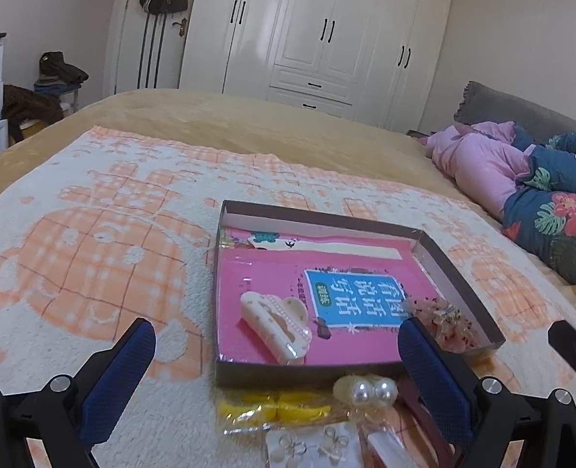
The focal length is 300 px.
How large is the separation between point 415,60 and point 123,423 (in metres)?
3.19

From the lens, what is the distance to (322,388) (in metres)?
0.20

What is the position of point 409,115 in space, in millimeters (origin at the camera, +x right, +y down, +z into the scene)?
(1236, -1198, 2689)

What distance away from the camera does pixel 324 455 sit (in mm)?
152

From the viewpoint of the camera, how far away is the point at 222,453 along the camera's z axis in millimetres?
147

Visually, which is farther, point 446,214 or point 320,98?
point 320,98

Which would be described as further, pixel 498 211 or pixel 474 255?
pixel 498 211

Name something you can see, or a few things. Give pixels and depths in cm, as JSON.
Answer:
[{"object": "shallow brown box", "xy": [460, 283], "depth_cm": 34.1}, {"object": "orange-and-white blanket", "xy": [81, 271], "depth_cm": 24.3}, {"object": "earring card", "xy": [314, 451], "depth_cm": 15.3}, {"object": "sheer pink bow clip", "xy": [445, 322], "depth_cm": 26.9}]

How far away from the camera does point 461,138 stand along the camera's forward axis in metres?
0.97

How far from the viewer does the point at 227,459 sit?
145 mm

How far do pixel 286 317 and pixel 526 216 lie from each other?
76.0 cm

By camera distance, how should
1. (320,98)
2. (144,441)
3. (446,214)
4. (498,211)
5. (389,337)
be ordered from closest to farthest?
(144,441), (389,337), (446,214), (498,211), (320,98)

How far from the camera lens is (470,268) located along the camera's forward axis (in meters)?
0.44

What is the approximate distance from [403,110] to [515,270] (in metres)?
2.63

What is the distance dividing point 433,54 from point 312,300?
313.5 cm

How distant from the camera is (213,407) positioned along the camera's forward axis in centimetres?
17.5

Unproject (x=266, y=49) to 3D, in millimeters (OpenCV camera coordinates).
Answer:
(-168, -1602, 2240)

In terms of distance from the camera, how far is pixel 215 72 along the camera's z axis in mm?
2281
